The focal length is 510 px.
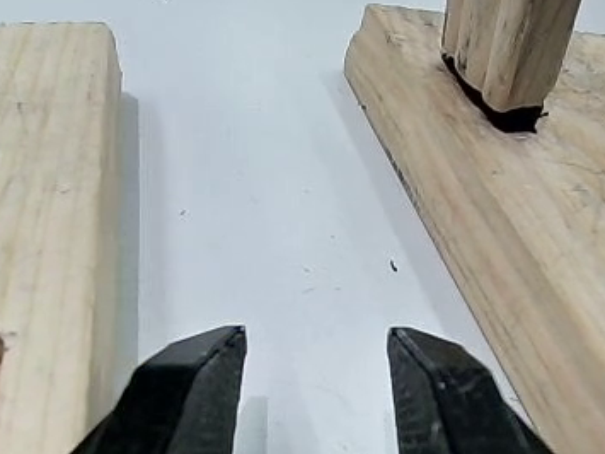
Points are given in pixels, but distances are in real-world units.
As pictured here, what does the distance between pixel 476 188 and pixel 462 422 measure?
0.086 meters

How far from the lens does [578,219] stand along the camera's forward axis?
0.130m

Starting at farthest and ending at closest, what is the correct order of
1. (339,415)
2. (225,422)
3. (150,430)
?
(339,415) → (225,422) → (150,430)

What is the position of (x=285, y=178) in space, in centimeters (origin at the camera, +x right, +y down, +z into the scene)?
(-0.5, -1.4, 15.9)

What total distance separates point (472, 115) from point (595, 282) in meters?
0.062

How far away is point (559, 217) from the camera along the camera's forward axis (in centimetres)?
12.9

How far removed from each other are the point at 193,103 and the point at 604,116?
5.22 inches

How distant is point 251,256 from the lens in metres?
0.135

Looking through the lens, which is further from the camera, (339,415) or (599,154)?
(599,154)

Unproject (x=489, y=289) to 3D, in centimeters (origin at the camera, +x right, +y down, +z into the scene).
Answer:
(4.8, 1.6, 12.9)

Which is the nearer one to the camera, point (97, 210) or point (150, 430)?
point (150, 430)

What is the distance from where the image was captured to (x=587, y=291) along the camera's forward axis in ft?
0.366

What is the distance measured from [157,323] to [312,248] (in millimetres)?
47

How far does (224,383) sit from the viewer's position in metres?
0.084

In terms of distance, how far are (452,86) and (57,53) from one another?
107mm

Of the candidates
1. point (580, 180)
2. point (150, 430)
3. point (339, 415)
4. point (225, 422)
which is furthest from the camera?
point (580, 180)

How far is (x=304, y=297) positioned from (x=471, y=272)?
1.81 inches

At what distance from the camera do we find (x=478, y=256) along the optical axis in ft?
0.439

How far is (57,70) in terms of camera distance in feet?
0.440

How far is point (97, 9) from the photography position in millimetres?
195

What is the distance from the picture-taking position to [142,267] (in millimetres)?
126

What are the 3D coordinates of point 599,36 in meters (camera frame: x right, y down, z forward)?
(0.120, -0.075, 0.219)

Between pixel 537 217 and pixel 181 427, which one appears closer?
pixel 181 427
